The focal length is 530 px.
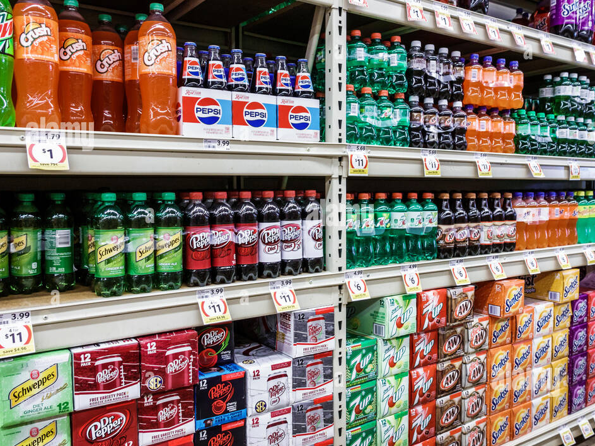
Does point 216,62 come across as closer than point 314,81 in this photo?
Yes

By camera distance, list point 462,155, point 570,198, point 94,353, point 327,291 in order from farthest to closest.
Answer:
point 570,198 > point 462,155 > point 327,291 > point 94,353

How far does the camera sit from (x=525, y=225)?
2.79 m

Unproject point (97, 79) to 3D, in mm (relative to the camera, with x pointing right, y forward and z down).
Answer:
(-650, 1804, -469)

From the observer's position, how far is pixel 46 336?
153cm

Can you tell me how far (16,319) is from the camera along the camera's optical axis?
4.90 ft

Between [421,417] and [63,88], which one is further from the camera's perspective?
[421,417]

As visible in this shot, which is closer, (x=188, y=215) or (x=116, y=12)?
(x=188, y=215)

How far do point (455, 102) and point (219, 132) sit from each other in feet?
4.13

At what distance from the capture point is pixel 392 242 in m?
2.44

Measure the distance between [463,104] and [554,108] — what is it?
803 millimetres

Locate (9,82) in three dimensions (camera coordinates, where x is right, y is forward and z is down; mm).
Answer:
(-801, 1561, -389)

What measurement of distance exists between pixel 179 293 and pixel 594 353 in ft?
8.58

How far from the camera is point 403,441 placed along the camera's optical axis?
2241 mm

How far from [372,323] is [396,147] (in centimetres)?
75

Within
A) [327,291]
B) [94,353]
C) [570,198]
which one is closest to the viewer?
[94,353]

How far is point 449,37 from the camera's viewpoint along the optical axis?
269cm

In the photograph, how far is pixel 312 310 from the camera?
6.53 feet

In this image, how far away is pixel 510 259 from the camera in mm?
2619

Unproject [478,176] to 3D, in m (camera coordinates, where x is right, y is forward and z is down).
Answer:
(0.85, 2.43, -0.22)

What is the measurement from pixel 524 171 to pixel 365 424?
4.95 feet

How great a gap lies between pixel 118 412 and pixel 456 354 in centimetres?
151

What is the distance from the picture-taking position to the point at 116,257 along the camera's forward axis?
5.50 feet
